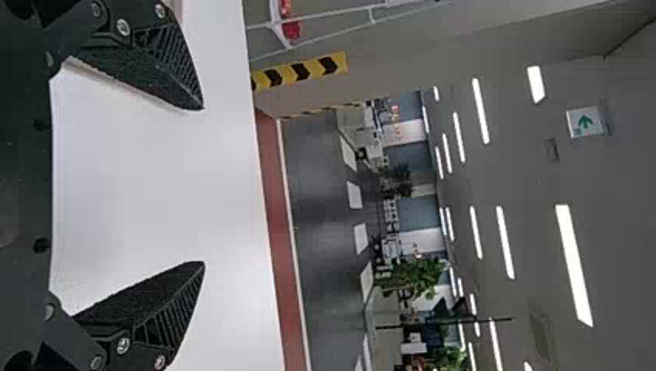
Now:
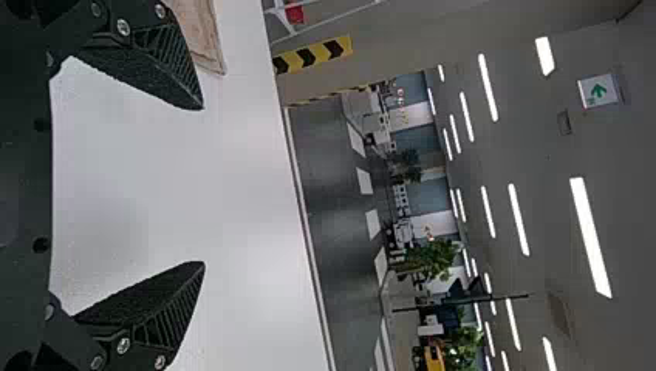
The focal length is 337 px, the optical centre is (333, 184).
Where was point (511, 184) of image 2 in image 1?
[499, 206]
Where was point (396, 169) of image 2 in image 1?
[388, 184]
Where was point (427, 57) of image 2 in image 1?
[422, 79]
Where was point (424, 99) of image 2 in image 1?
[418, 117]
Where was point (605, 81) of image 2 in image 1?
[592, 113]
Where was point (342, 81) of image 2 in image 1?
[336, 96]
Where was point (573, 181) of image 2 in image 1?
[558, 208]
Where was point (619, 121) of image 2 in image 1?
[604, 152]
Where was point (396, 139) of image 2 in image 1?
[389, 154]
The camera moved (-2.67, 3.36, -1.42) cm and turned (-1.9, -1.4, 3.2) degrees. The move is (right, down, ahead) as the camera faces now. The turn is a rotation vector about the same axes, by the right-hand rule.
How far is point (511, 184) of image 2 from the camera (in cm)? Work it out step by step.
In image 1: (499, 206)
Lens distortion: small
With the camera's turn undone = (499, 206) rotated by (1.9, 1.4, -3.2) degrees = (510, 185)
Shift in x = 510 - 511 = -1 px, too small to triangulate
Estimated depth ≈ 590.1 cm
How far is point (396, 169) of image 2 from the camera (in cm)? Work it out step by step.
In image 1: (388, 184)
Lens distortion: small
With the camera's turn undone = (388, 184) rotated by (1.9, 1.4, -3.2) degrees = (396, 169)
Shift in x = 396 - 396 = 0 px, too small to triangulate
Estimated depth ≈ 1022.1 cm
